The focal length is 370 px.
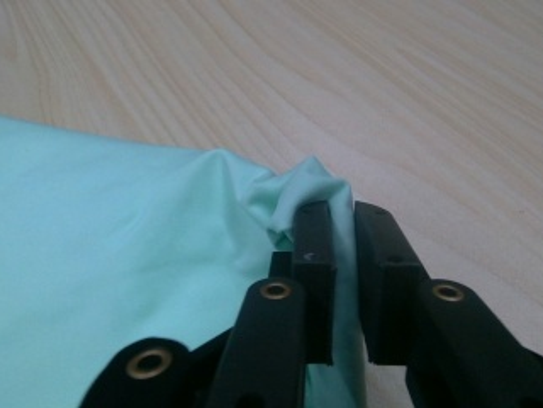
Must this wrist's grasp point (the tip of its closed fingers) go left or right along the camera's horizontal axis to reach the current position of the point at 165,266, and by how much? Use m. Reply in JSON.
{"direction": "left", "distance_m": 0.050}

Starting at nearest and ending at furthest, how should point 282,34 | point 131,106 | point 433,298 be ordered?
point 433,298 → point 131,106 → point 282,34

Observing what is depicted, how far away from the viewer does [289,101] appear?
0.173 m

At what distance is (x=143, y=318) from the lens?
0.330ft

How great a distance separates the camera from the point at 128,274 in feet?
0.363

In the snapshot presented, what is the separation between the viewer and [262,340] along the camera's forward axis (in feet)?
0.185

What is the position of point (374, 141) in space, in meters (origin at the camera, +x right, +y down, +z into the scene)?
(0.045, -0.027, 0.156)

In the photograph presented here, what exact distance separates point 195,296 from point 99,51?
15.9cm

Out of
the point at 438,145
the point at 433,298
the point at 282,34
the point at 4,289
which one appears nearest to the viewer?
the point at 433,298

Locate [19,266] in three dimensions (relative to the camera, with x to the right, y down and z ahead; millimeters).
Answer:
(-88, 22, 137)

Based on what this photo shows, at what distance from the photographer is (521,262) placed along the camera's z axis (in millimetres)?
123

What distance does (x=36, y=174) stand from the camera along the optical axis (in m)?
0.158

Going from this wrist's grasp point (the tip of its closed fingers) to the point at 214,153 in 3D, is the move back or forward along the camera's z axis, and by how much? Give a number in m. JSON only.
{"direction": "forward", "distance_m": 0.032}

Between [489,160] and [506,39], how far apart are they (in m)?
0.090

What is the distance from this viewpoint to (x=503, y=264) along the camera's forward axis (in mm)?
123

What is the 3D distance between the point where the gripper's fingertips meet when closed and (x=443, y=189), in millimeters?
59

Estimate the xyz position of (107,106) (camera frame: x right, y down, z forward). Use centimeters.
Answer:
(-7.6, -4.5, 17.8)

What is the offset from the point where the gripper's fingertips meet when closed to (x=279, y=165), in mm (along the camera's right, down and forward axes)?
(-15, -22, 42)

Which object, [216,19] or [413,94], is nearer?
[413,94]

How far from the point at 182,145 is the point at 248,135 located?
0.094 feet

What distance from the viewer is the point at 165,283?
10.7 cm

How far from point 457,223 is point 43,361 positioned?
146 mm

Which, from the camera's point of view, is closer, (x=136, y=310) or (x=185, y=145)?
(x=136, y=310)

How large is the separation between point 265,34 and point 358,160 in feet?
0.321

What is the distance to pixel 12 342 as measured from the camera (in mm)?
123

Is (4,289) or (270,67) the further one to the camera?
(270,67)

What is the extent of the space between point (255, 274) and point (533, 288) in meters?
0.094
